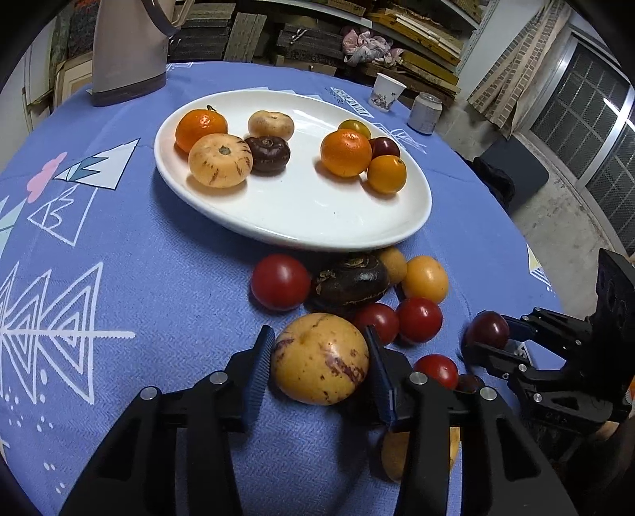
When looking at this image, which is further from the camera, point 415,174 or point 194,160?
point 415,174

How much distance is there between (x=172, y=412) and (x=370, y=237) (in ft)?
0.515

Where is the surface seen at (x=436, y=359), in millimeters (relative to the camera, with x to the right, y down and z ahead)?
(68, 51, 122)

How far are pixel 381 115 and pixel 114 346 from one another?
556mm

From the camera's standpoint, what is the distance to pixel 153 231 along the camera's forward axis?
0.449ft

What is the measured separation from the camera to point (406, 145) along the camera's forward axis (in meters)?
0.361

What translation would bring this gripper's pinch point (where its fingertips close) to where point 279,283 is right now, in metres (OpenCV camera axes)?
(-0.019, -0.028, -0.011)

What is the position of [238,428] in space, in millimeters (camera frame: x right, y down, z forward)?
(-25, 50, 63)

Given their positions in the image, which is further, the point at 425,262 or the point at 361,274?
the point at 425,262

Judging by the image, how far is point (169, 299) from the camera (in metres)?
0.118

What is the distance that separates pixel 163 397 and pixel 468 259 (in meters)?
0.278

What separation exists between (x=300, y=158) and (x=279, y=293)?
6.09 inches

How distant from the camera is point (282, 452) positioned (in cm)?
9.3

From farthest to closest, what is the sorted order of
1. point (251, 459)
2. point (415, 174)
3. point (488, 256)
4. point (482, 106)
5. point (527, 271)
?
point (482, 106), point (527, 271), point (488, 256), point (415, 174), point (251, 459)

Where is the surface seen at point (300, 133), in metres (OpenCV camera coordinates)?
(-0.021, -0.159, 0.250)

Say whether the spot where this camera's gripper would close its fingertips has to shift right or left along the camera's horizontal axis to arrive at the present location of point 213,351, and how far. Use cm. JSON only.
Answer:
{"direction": "left", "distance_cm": 5.3}

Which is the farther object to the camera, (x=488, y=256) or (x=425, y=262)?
(x=488, y=256)

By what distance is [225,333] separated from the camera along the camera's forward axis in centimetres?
11.9

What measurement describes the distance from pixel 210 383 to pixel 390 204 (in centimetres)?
20.5

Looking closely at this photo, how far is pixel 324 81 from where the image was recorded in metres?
0.484

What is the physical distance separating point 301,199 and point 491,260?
0.242 m

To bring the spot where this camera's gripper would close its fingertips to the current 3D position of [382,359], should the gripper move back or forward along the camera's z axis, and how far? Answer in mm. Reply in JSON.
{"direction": "back", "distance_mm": 40}

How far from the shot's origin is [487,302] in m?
0.202

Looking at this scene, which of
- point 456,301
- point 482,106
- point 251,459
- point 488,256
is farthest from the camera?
point 482,106

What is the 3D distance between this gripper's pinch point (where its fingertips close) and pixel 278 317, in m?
0.024

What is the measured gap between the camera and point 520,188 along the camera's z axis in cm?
97.1

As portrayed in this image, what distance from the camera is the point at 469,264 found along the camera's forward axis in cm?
22.5
